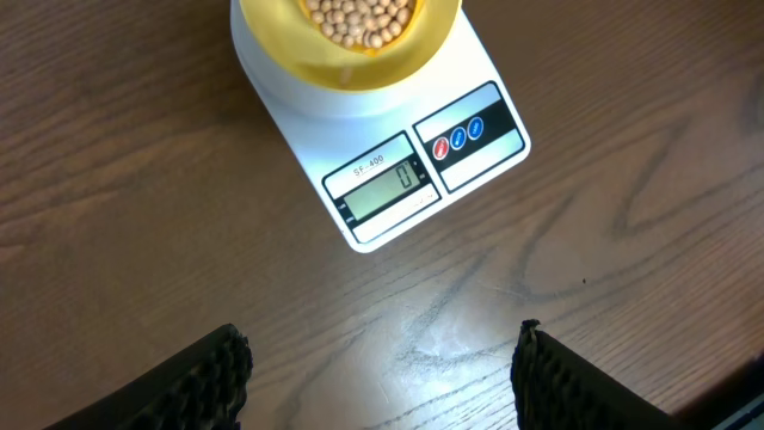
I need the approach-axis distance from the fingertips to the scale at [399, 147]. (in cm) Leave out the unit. 19.1
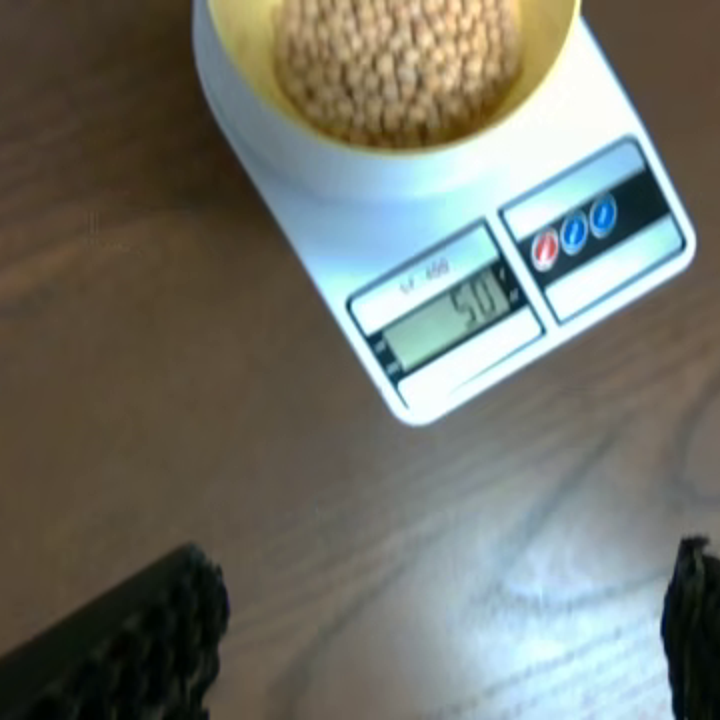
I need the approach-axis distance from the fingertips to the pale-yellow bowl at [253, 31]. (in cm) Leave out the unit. 17.5
